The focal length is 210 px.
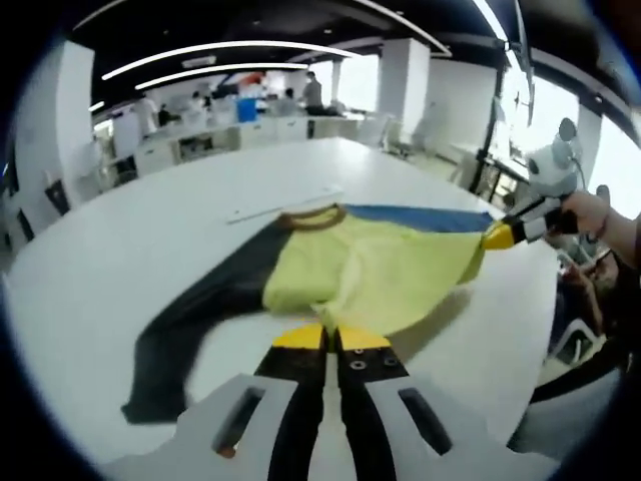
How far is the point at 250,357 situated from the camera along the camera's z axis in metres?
0.193

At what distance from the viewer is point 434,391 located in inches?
2.01

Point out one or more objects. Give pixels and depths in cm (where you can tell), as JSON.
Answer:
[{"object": "brown collar", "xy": [309, 213], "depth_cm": 42.0}, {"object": "yellow sweatshirt", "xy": [376, 267]}, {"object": "large white bench", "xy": [150, 231], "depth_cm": 35.2}]

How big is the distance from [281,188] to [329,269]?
30.6 cm

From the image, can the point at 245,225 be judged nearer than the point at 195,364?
No

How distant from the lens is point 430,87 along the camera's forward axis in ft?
11.934

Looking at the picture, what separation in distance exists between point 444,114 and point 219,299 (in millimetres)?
5200

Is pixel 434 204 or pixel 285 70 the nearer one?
pixel 434 204

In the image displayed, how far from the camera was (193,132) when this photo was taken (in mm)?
1603

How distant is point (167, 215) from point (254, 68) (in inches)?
265.41

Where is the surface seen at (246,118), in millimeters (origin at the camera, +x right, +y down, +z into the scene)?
(-891, -1275, 1956)

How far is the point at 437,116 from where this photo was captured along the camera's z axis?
3835 millimetres

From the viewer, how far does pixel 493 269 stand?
0.320 meters

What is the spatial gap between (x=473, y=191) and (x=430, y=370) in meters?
0.930

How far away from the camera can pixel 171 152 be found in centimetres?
159.3

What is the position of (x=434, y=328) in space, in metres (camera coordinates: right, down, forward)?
(0.135, 0.119, 0.231)

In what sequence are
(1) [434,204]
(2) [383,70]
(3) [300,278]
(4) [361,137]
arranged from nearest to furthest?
(3) [300,278], (1) [434,204], (4) [361,137], (2) [383,70]

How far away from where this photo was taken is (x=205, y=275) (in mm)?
278
